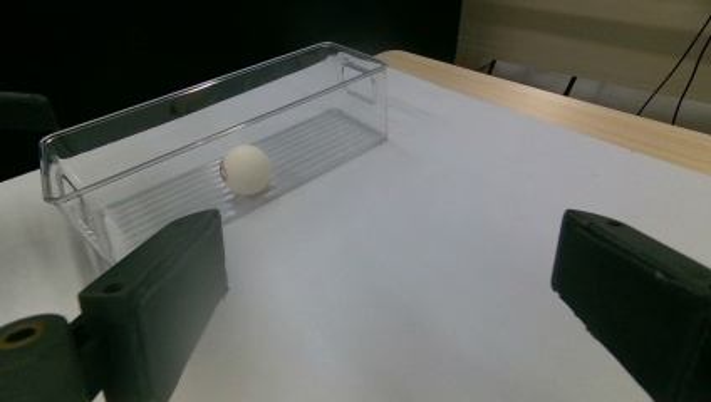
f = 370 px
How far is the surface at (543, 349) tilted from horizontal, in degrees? 0
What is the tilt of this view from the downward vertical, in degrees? 49
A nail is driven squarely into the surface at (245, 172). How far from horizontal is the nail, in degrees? 8
